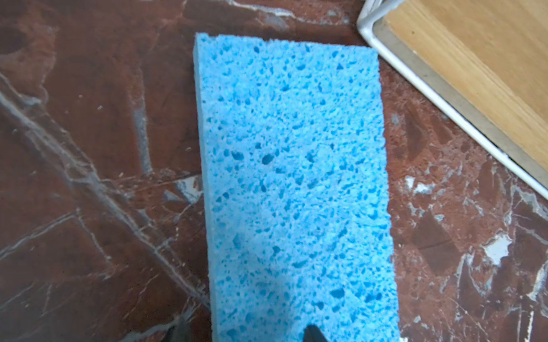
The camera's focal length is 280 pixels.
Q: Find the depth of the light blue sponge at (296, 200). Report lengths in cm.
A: approximately 11.0 cm
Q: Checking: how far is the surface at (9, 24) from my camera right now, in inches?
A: approximately 3.5 in
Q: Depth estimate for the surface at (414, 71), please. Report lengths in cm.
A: approximately 14.8 cm
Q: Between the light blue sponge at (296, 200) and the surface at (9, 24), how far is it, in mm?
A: approximately 116 mm
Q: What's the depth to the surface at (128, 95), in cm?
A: approximately 10.1 cm
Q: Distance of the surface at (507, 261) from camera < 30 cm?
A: yes
